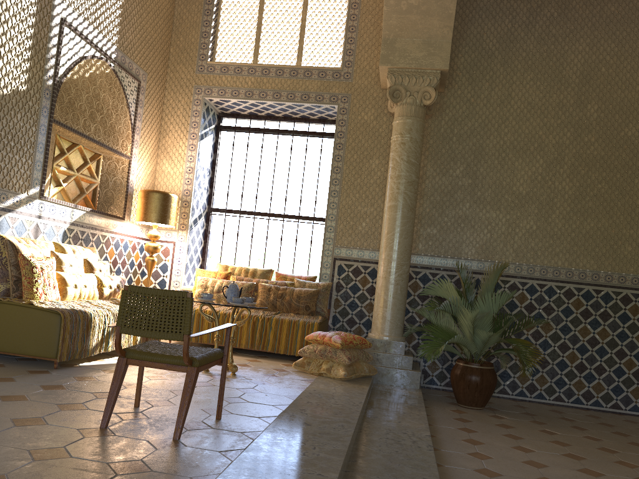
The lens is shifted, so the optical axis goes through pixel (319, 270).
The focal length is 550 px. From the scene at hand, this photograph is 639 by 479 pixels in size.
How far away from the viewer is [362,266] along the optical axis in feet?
35.4

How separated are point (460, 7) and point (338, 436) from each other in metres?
9.05

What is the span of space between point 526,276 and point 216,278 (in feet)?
19.3

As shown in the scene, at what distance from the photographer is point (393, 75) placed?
9.82 meters

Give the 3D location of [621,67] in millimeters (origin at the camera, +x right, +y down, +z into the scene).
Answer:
(5596, -3761, 10247)

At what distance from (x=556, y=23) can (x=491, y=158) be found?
282 centimetres

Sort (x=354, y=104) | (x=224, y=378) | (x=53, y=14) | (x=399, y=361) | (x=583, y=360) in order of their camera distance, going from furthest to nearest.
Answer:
1. (x=354, y=104)
2. (x=583, y=360)
3. (x=399, y=361)
4. (x=53, y=14)
5. (x=224, y=378)

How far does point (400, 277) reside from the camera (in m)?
9.79

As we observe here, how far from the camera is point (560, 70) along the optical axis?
10407 mm

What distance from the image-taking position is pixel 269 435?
492 centimetres

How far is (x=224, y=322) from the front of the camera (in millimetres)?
9774

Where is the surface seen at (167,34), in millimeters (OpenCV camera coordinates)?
(-3134, -4865, 11396)

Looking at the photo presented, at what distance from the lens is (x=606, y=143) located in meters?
10.2

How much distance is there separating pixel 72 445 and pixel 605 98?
10.5m

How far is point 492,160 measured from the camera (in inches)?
414

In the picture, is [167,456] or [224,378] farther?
[224,378]

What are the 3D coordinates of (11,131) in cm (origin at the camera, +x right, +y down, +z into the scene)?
(-408, -183, 731)

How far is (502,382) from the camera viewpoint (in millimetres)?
10317

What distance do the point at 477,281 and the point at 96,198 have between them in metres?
7.17

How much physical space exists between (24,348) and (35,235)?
6.57ft

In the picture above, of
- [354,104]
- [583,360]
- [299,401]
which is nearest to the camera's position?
[299,401]

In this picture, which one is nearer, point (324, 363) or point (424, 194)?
point (324, 363)
